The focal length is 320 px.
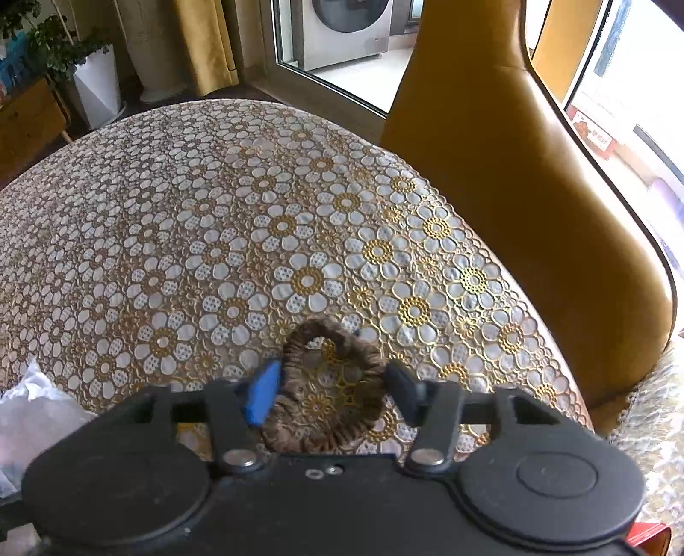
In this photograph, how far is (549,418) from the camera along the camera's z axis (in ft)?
0.242

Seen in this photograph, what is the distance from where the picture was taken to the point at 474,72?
13.00 inches

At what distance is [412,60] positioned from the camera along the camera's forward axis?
1.321ft

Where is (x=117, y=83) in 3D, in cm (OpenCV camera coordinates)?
(-104.0, -98.5, 99.1)

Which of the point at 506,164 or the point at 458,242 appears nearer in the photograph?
the point at 458,242

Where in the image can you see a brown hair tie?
[329,385]

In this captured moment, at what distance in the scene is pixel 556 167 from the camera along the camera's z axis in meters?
0.311

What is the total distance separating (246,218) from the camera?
20.7 centimetres

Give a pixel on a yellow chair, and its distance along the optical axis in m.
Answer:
(513, 193), 0.372 m

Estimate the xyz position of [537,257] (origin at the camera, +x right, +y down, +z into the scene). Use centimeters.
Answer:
(28.2, -4.8, 38.3)

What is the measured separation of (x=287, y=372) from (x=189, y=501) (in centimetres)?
11.4

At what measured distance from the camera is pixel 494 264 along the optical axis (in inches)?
7.56

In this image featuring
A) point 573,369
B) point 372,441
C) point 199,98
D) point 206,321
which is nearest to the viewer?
point 372,441

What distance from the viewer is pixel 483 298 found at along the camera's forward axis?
0.599 ft

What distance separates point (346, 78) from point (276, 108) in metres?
1.309

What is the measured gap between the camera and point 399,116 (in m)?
0.478

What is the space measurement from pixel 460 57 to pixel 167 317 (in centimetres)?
46.7

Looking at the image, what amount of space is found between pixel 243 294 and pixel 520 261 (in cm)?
40.3

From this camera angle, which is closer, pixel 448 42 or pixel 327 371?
pixel 327 371
